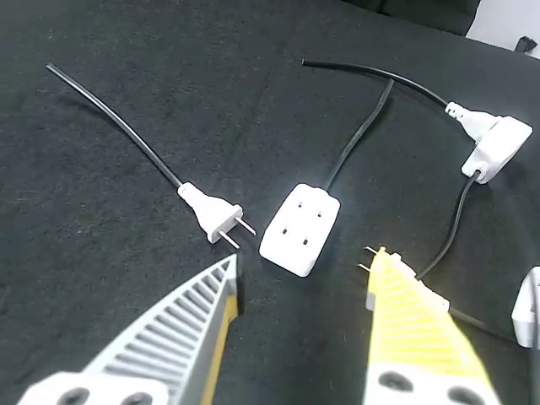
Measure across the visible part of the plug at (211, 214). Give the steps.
True span ≈ 2.0 cm
Opposite edges: (199, 223), (229, 203)
Apparent span = √((229 − 199)² + (223 − 203)²) = 36 px
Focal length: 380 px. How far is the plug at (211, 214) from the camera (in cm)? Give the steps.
Distance from the camera = focal length × true span ÷ apparent span = 380 × 2.0 ÷ 36 = 21.1 cm
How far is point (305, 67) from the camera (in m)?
0.311
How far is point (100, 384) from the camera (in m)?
0.070
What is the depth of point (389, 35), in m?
0.356
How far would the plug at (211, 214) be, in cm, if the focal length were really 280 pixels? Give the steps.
Distance from the camera = focal length × true span ÷ apparent span = 280 × 2.0 ÷ 36 = 15.6 cm
